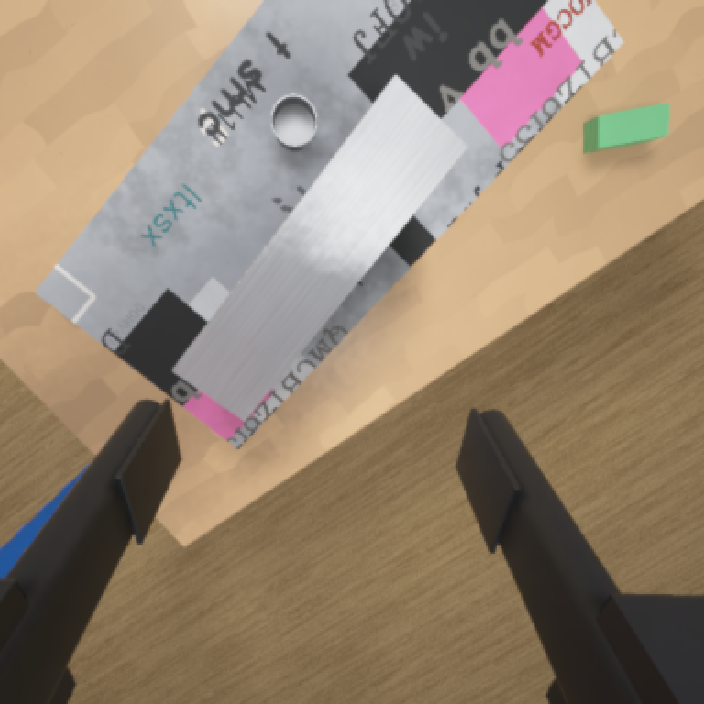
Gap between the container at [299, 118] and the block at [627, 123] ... 22.1 centimetres
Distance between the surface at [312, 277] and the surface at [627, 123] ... 29.5 centimetres
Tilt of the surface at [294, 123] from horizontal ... 0 deg
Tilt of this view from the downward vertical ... 15 deg
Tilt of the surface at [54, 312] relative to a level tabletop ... 1 deg
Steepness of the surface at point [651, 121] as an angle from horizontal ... 0 deg
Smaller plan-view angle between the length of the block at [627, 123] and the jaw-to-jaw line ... 12 deg
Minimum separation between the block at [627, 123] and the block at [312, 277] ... 14.8 centimetres
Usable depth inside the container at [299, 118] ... 1.3 centimetres
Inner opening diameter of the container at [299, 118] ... 3.3 centimetres
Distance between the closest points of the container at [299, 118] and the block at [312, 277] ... 2.9 centimetres
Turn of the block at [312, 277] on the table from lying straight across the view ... 50 deg
